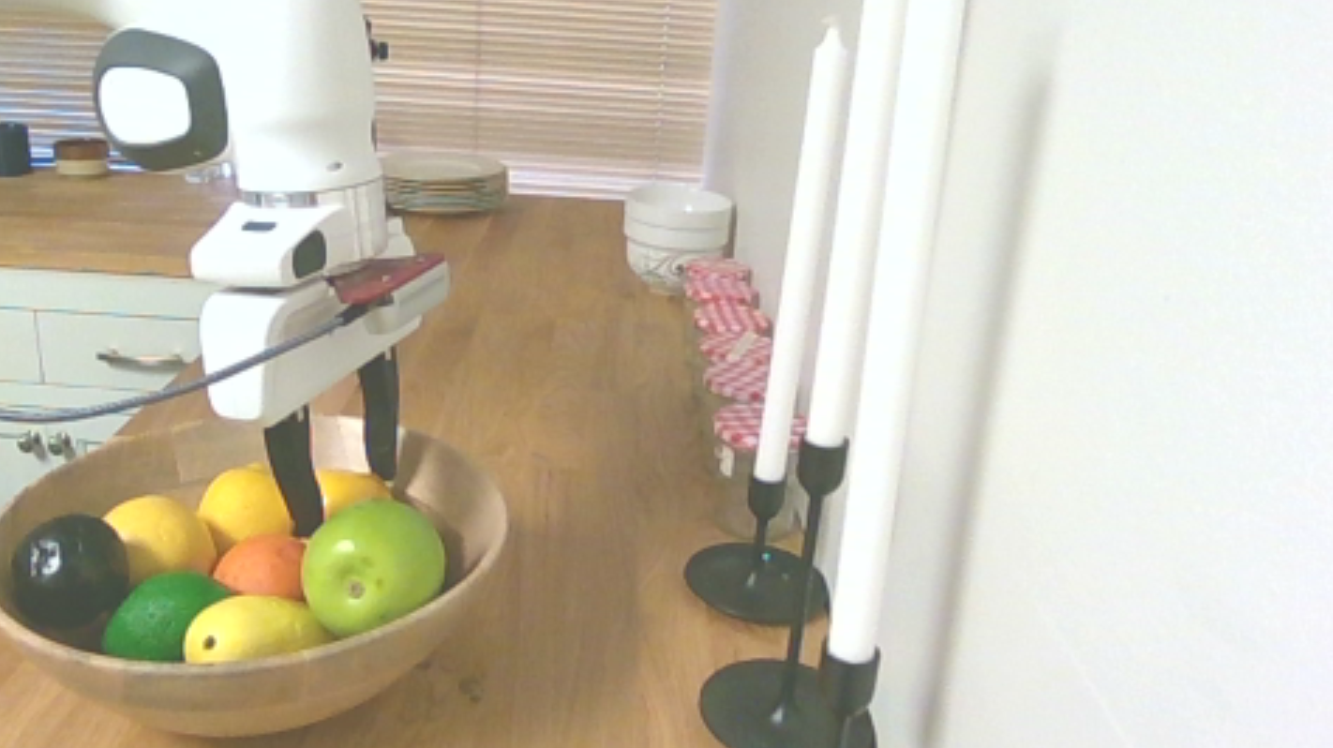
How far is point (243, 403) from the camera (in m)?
0.61
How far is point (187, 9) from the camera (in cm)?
63.8
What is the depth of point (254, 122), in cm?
62.7
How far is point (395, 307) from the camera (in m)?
0.74
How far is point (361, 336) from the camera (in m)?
0.71
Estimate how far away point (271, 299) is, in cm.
60.8
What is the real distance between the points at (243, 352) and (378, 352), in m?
0.14
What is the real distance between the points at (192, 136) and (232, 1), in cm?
8.0
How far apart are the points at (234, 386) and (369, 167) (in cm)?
15.1
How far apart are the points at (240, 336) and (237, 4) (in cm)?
18.4
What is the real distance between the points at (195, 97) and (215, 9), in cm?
5.0
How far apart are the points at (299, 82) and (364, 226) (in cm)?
9.1
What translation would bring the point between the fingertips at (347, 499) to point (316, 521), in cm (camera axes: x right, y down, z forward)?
-1.1, 0.6, -4.9
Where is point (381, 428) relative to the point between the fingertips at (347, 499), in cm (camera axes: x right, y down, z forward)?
2.0, -4.5, 2.2
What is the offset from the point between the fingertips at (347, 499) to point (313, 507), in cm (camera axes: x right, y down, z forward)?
-1.2, -0.3, -5.4
